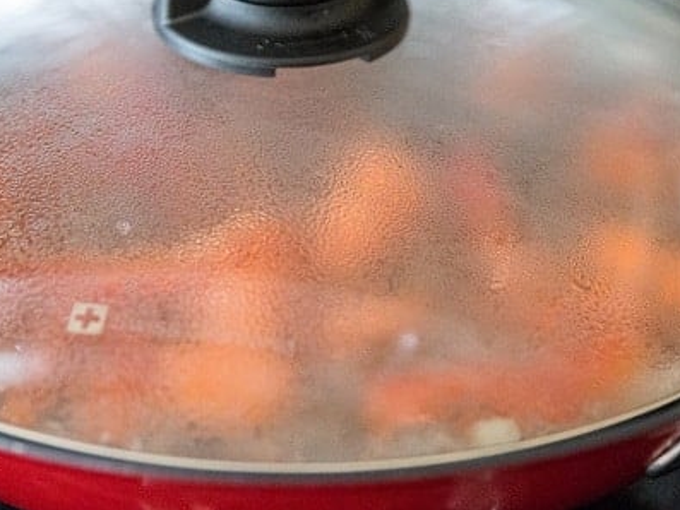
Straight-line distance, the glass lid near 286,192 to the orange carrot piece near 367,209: 2.1 cm.
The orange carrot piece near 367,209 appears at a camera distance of 46.9 cm.
